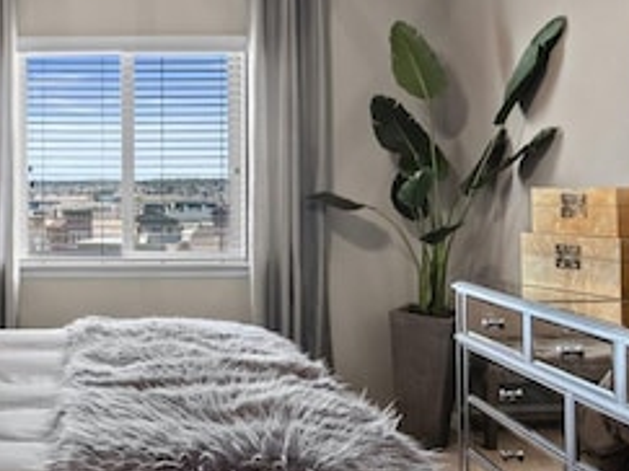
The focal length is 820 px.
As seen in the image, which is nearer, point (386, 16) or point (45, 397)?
point (45, 397)

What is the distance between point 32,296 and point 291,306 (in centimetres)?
130

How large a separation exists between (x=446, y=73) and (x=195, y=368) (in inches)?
111

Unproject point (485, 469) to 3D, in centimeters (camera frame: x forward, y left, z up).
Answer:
(296, -52, -76)

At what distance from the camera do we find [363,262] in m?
4.40

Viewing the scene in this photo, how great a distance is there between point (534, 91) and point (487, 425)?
1.47 m

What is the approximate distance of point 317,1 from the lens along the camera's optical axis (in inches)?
164

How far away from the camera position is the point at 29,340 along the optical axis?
234cm

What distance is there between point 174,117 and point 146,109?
0.16 meters

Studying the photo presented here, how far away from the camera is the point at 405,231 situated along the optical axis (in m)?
4.41

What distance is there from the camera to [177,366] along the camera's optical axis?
6.50 feet

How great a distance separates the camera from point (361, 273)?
4398 millimetres

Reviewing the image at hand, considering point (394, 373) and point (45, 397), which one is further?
point (394, 373)

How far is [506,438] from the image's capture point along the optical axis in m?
2.80

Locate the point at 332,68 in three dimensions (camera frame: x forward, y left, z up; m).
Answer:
(4.29, -0.07, 0.86)

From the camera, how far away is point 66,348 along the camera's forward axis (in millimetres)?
2247

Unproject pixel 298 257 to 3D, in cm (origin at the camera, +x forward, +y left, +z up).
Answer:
(417, 10, -10)

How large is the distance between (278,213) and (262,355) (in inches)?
81.6

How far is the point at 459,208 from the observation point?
436 cm

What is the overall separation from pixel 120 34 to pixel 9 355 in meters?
2.37
